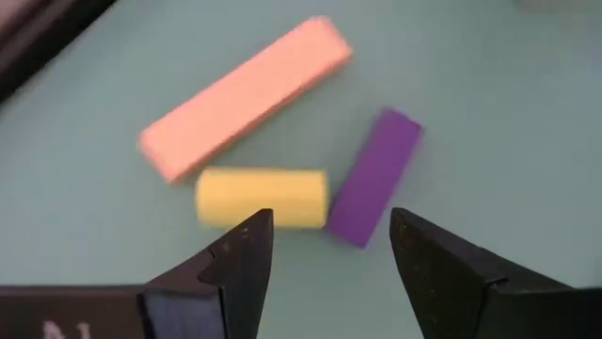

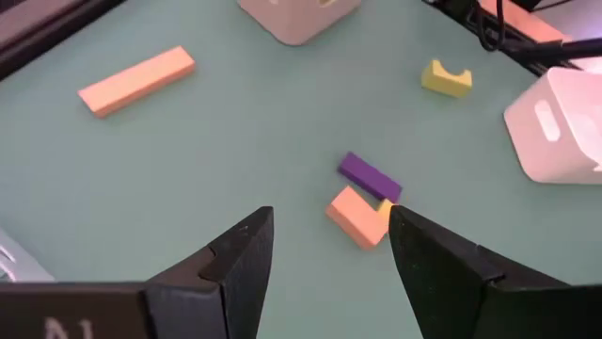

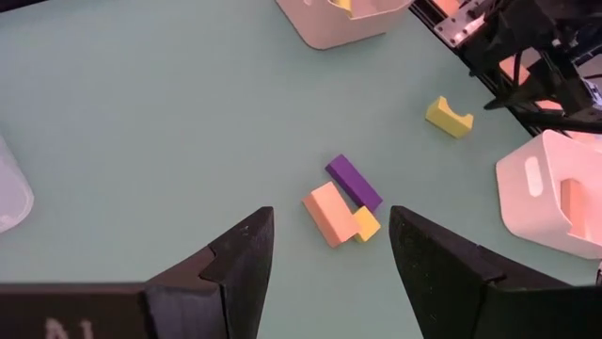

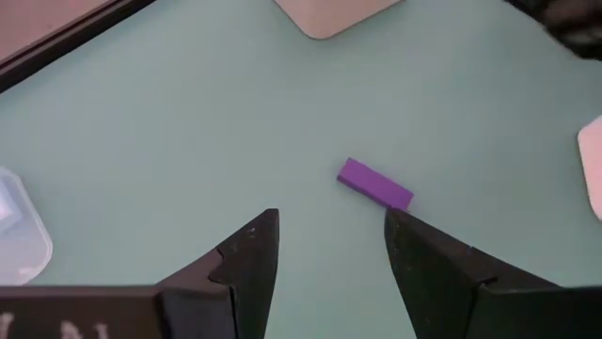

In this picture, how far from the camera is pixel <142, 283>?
I'd estimate 275 mm.
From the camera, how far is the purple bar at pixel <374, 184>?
It's roughly 309 mm from the lens.
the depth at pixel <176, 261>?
Somewhere near 284 mm.
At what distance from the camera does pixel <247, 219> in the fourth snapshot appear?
302 mm, roughly.
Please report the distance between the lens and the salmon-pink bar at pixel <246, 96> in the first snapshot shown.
About 160 mm.
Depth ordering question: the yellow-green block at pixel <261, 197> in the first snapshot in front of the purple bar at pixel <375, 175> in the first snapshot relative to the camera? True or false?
true
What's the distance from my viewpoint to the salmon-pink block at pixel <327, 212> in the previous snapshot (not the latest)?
I'd estimate 315 mm.
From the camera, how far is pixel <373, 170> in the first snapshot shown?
160 mm.
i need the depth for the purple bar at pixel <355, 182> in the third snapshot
Looks like 360 mm.
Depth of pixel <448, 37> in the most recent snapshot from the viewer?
That's 402 mm.
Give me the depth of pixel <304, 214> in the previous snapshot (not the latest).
About 335 mm.
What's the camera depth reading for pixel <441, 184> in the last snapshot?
It's 326 mm away.
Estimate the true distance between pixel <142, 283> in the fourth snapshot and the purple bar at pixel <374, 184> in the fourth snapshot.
About 239 mm.
